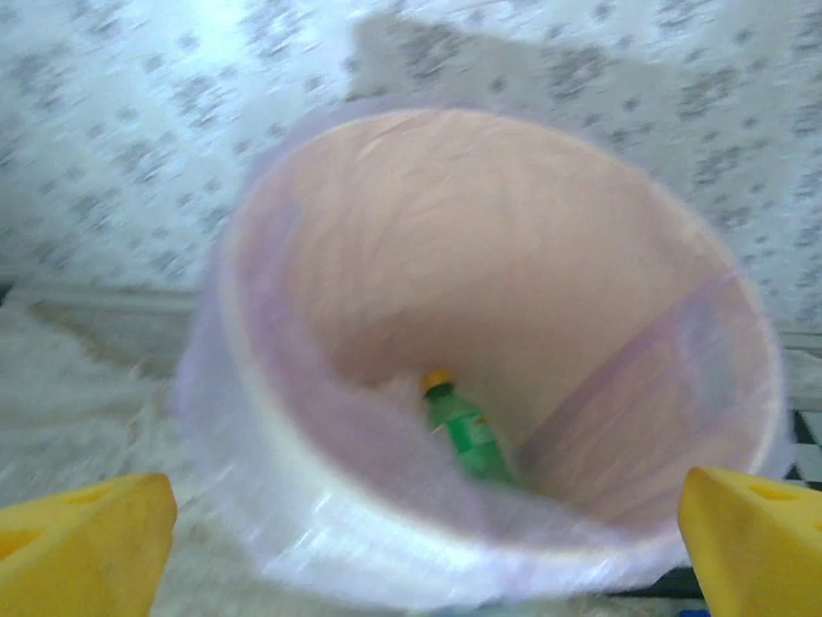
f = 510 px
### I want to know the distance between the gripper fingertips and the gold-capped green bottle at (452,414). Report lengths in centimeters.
39.0

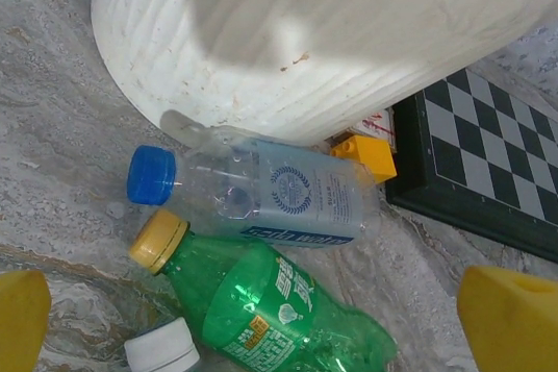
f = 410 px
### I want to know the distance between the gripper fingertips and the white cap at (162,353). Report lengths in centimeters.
11.0

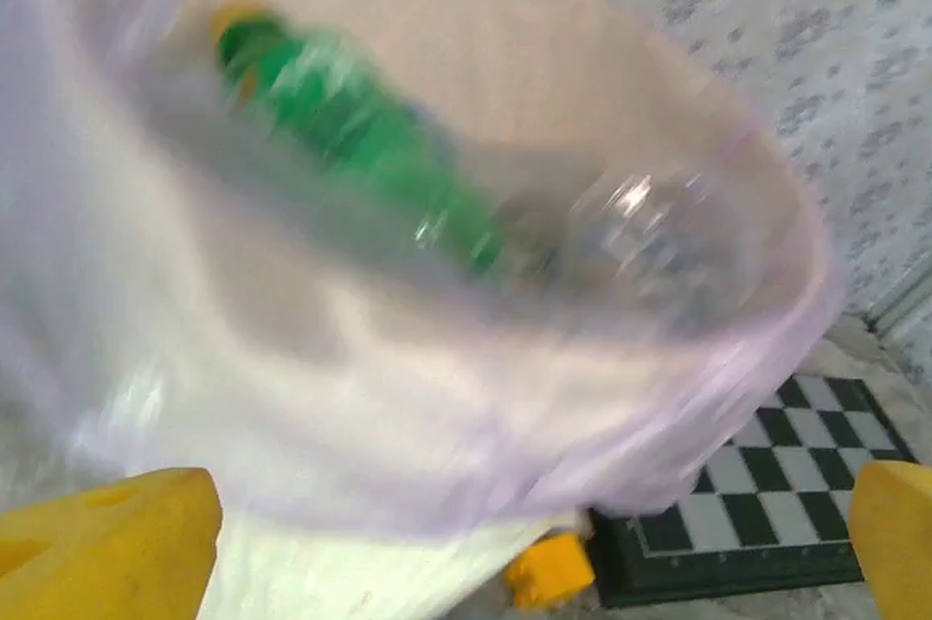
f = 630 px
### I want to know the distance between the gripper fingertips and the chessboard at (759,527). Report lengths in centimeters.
43.2

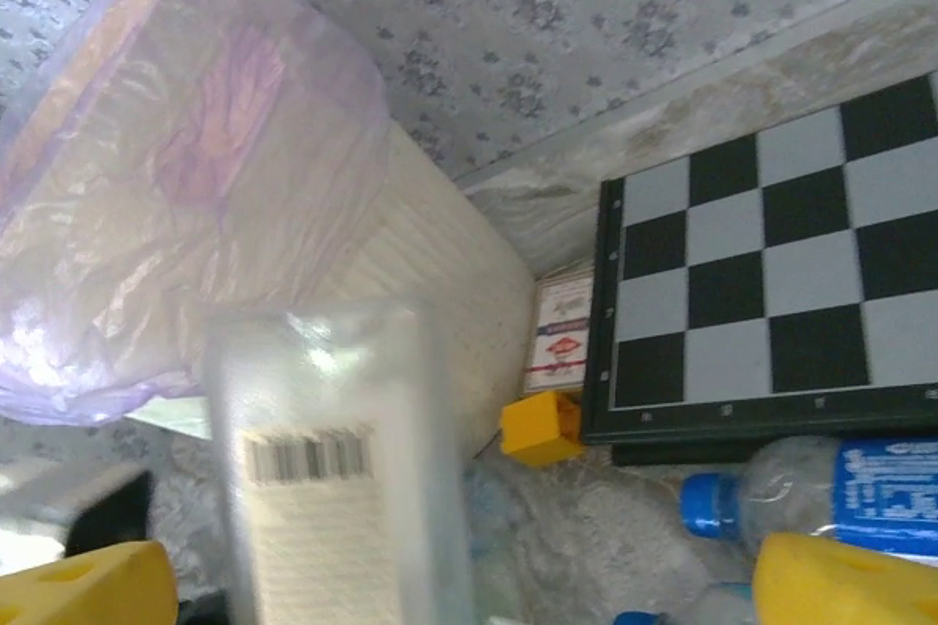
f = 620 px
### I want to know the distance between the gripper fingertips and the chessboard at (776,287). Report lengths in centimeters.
26.3

